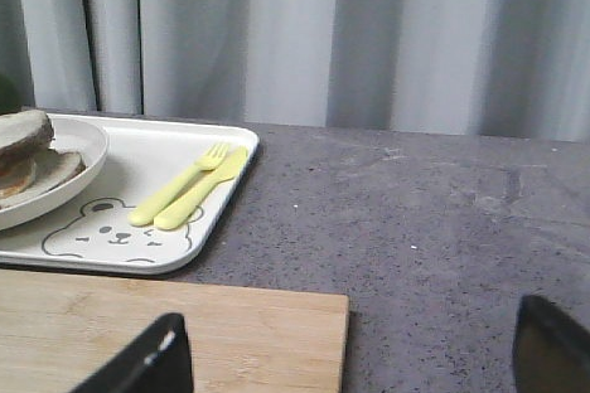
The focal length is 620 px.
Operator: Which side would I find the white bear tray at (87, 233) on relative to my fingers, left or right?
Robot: Going by the photo, left.
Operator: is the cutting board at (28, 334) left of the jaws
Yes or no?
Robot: yes
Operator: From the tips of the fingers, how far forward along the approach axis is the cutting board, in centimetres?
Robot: 22.0 cm from the fingertips.
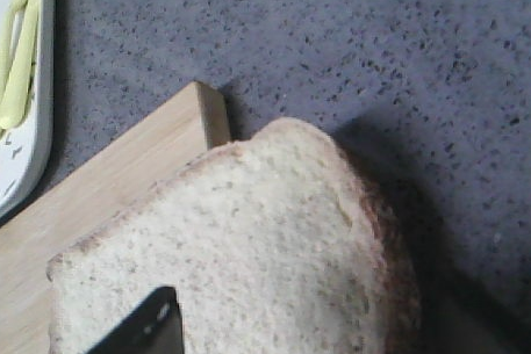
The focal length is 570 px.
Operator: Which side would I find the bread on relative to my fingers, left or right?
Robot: Going by the photo, left.
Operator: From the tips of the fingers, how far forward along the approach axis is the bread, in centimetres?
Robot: 4.8 cm from the fingertips.
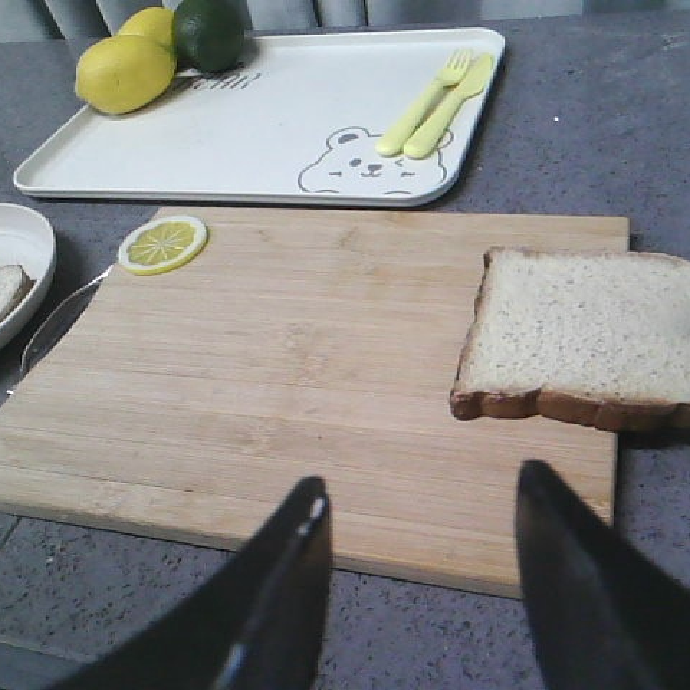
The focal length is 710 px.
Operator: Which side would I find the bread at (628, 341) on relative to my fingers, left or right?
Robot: Going by the photo, right.
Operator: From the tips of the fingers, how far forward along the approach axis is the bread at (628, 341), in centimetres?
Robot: 21.4 cm from the fingertips.
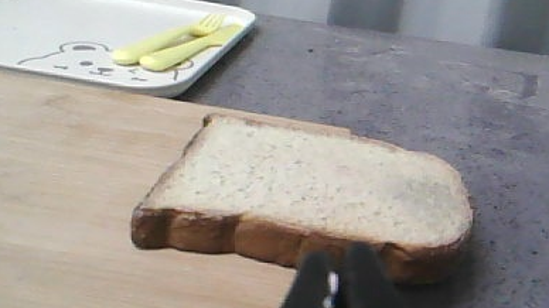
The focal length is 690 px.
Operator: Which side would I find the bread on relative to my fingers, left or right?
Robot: Going by the photo, left.
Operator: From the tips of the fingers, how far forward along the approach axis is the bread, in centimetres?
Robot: 17.7 cm from the fingertips.
